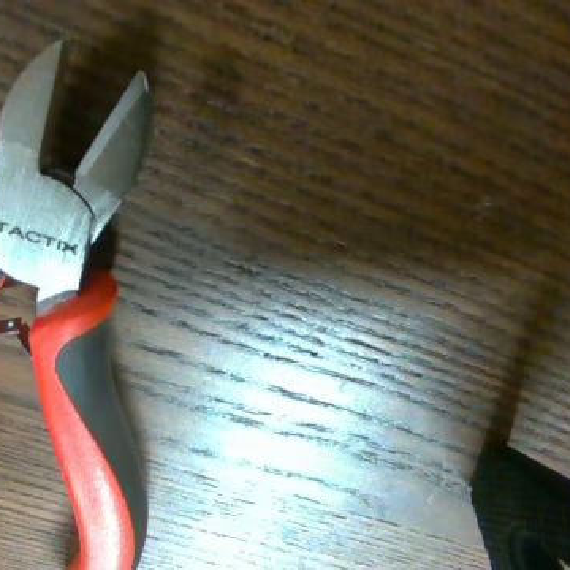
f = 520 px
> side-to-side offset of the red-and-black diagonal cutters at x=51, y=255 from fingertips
left by 0.022 m
